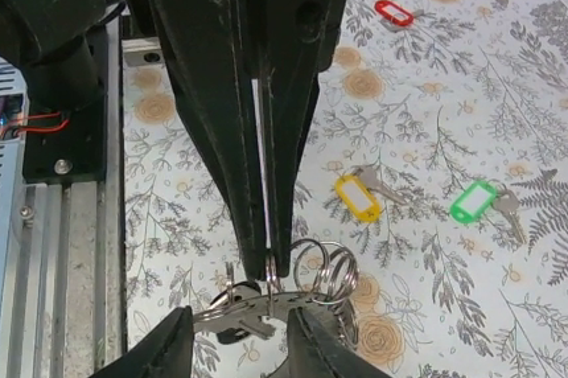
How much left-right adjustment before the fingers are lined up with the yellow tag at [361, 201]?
9.8 centimeters to the right or so.

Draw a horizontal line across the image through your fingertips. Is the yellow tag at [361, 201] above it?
Yes.

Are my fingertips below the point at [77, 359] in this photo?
No.

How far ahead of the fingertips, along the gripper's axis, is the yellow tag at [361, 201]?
The yellow tag at [361, 201] is 23.1 centimeters ahead.

